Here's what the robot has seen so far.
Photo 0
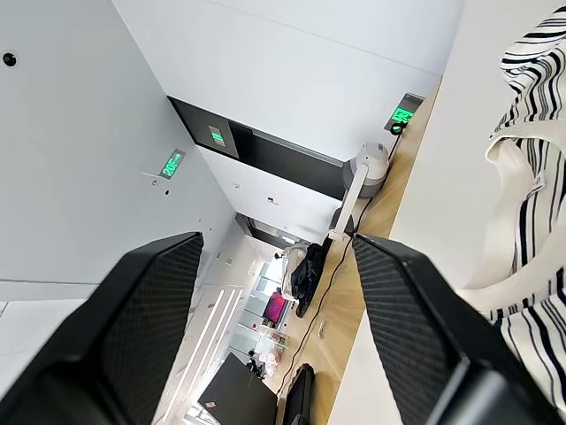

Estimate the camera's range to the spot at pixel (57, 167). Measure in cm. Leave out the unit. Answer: 169.7
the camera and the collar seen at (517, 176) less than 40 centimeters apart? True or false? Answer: true
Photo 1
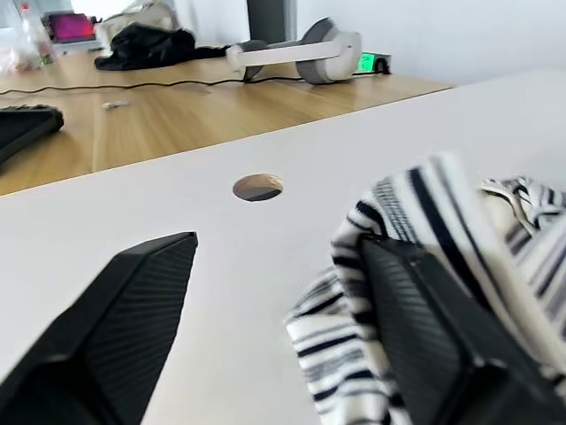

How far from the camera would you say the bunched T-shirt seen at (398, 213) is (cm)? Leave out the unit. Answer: 8.6
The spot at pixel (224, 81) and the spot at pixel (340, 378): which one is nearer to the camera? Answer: spot at pixel (340, 378)
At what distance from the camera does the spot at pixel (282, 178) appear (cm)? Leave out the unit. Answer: 26.7
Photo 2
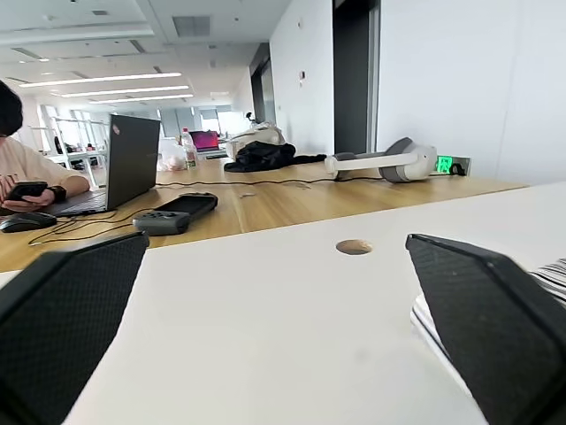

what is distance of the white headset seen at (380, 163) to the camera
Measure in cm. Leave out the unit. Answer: 67.1
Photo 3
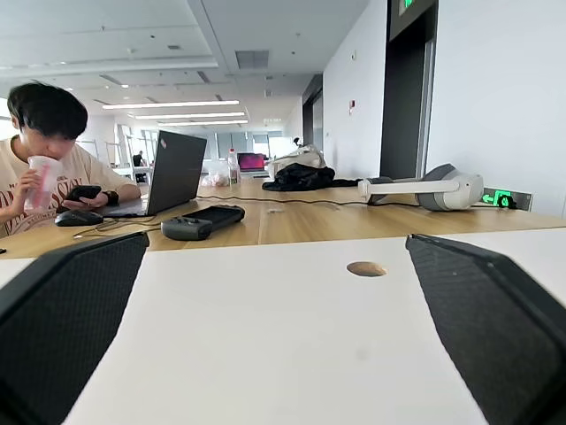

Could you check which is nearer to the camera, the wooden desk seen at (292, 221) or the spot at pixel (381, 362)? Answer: spot at pixel (381, 362)
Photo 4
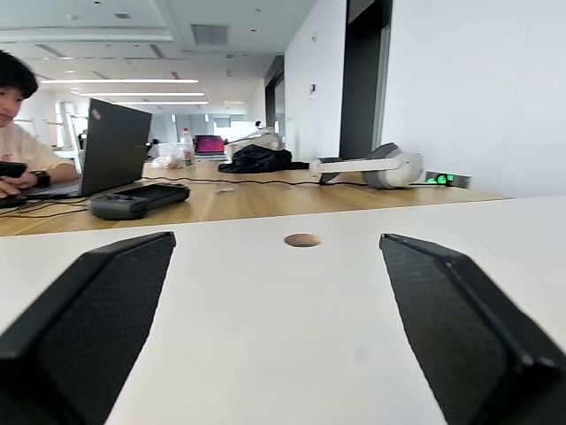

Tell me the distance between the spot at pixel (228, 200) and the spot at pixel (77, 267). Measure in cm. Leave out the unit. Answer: 54.3
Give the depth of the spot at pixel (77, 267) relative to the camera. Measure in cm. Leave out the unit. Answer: 6.1
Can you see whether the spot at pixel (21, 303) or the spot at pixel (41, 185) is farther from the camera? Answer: spot at pixel (41, 185)
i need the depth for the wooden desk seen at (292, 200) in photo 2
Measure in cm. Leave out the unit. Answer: 63.8
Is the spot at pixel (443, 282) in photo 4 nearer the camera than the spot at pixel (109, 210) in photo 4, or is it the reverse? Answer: spot at pixel (443, 282) in photo 4
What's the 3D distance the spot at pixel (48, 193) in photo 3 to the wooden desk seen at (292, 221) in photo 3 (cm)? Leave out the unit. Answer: 71.6
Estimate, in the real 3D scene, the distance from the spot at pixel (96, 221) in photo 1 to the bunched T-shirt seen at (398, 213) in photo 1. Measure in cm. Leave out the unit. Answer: 23.7
